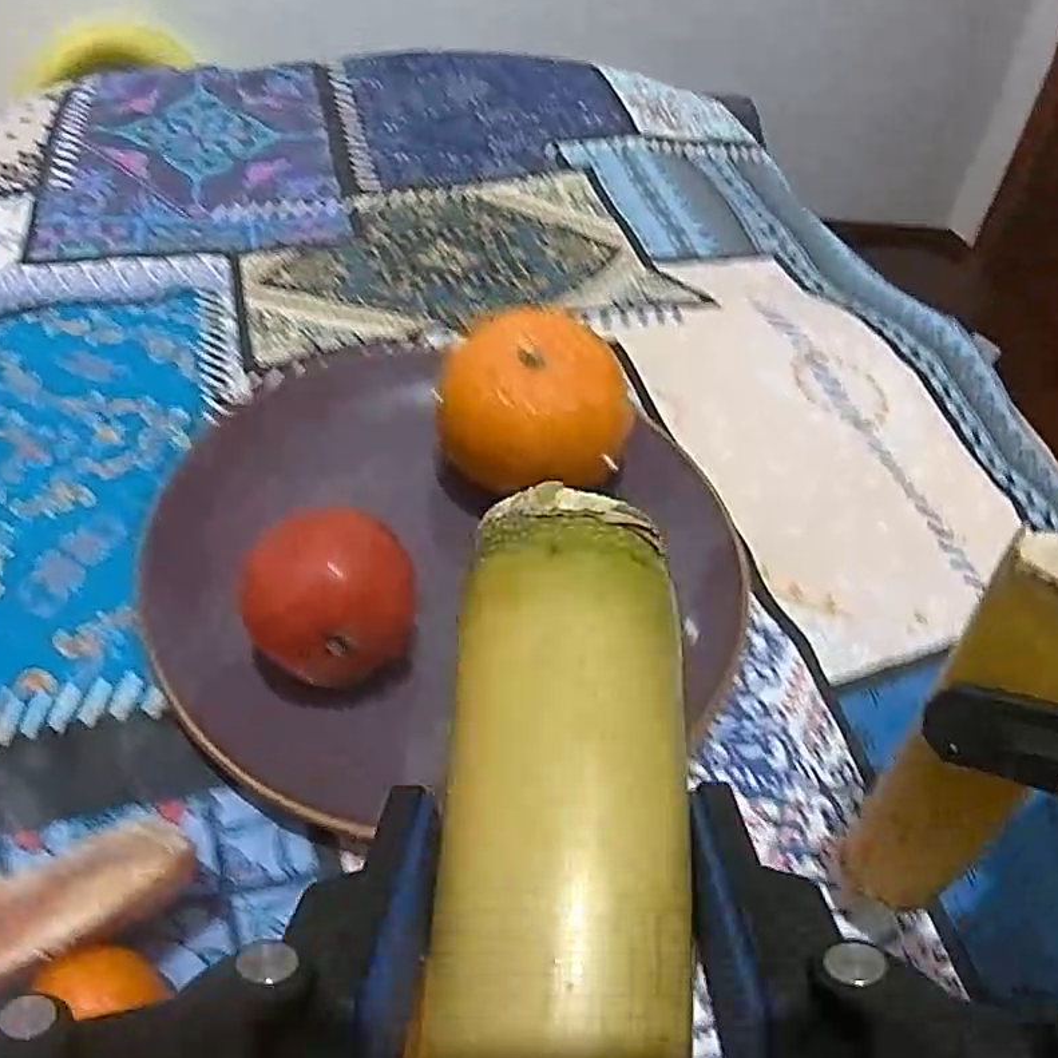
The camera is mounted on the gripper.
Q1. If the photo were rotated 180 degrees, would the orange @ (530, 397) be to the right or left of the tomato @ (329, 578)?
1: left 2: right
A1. 1: left

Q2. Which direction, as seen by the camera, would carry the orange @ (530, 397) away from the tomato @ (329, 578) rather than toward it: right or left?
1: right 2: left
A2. 1: right

